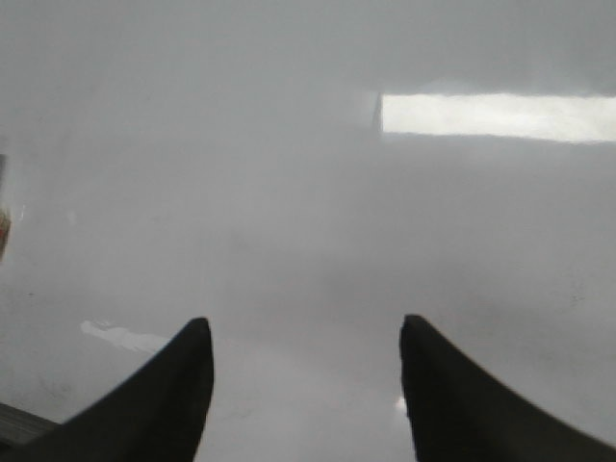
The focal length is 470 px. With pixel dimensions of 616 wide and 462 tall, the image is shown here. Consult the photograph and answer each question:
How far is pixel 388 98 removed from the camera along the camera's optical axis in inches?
11.06

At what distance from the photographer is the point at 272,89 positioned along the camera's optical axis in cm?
30.2

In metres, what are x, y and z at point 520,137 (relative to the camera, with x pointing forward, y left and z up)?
(0.258, -0.113, 0.046)

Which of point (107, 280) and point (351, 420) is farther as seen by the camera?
point (107, 280)

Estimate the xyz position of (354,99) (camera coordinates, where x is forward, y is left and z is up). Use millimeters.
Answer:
(286, -26, 74)

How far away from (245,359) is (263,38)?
8.01 inches

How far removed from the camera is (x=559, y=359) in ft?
0.778

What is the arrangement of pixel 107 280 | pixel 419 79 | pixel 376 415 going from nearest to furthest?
1. pixel 376 415
2. pixel 419 79
3. pixel 107 280

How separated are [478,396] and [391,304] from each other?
0.593 ft

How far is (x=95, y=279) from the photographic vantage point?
1.013 feet

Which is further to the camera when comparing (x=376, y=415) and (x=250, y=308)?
(x=250, y=308)

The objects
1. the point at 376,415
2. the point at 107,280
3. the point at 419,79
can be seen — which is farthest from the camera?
the point at 107,280

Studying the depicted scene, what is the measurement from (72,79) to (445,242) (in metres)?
0.286

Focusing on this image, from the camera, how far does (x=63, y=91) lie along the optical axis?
346 millimetres

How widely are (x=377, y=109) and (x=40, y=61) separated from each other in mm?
260

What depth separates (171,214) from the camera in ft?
0.996

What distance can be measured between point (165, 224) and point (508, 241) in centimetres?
20.5

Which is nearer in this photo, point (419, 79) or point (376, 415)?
point (376, 415)

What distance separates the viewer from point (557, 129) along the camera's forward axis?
25.4 cm

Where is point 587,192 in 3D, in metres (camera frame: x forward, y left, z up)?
(0.245, -0.142, 0.015)

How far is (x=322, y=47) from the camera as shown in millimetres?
298

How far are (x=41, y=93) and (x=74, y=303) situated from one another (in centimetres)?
16.0

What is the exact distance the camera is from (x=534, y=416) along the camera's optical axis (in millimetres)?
75
